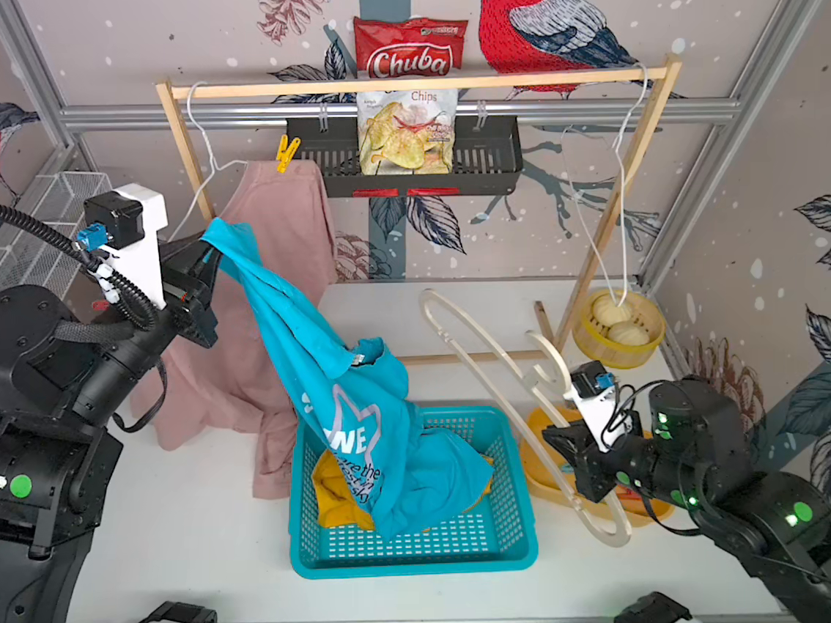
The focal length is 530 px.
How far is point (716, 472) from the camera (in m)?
0.474
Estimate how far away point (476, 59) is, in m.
0.911
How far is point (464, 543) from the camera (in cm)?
85.8
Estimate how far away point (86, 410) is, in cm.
39.8
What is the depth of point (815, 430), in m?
0.828
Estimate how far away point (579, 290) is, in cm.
93.3
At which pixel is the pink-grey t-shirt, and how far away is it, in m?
(241, 388), 0.911 m
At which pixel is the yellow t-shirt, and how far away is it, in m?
(339, 506), 0.857 m
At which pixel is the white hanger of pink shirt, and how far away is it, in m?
(190, 88), 0.610 m
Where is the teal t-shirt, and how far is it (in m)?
(360, 411), 0.698 m
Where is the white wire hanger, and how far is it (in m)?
(568, 129), 1.021 m
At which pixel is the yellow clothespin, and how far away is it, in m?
(286, 150), 0.782 m
